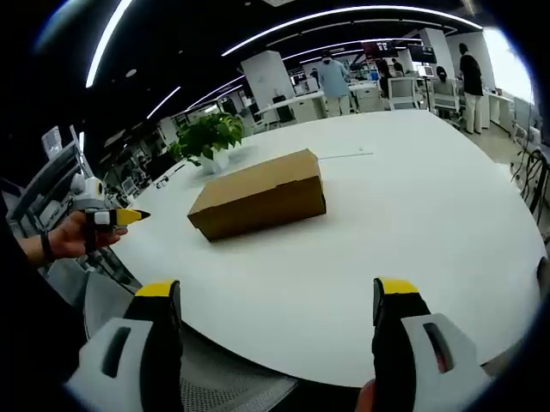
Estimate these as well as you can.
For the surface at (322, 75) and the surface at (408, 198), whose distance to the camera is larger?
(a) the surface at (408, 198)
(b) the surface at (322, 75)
b
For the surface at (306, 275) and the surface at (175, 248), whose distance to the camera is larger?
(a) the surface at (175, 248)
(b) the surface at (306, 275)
a
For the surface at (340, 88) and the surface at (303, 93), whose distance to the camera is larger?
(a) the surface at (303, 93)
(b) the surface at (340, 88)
a
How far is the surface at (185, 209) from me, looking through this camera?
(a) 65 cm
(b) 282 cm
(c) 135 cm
a
